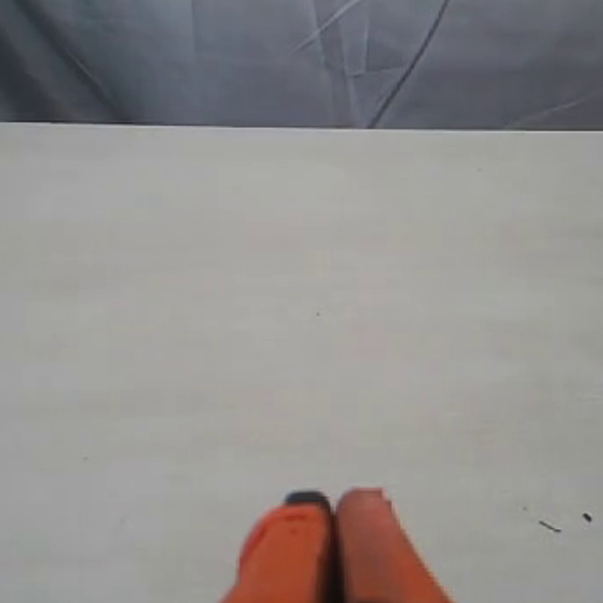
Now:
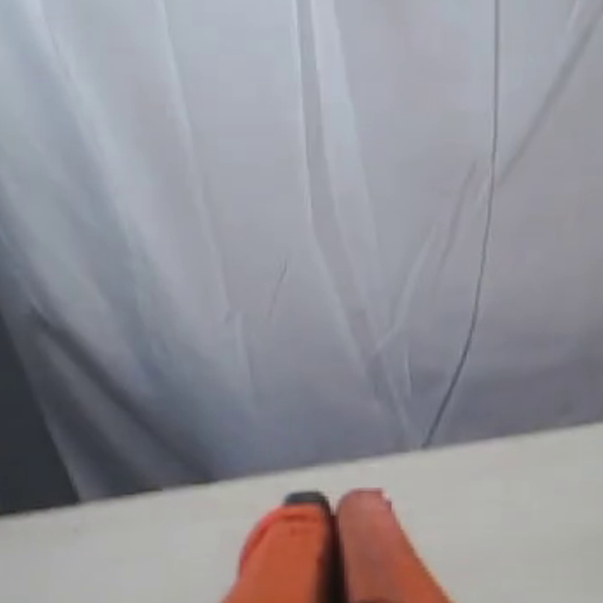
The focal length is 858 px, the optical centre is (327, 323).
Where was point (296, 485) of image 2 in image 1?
[229, 140]
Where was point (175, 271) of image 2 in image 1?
out of view
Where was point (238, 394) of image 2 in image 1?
[176, 36]
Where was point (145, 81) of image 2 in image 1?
out of view
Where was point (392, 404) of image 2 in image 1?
[341, 78]
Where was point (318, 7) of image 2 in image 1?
out of view
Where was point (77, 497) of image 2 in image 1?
out of view
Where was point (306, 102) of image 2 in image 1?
out of view
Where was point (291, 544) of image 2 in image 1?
on the gripper
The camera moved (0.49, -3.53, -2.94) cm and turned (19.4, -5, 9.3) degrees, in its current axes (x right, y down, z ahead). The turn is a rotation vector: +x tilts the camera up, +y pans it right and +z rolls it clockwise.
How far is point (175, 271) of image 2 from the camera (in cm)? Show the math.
Match in image 1: out of view, so can't triangulate
Depth ≈ 81.3 cm
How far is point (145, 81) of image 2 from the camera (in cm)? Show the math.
Match in image 1: out of view, so can't triangulate
Depth ≈ 74.9 cm
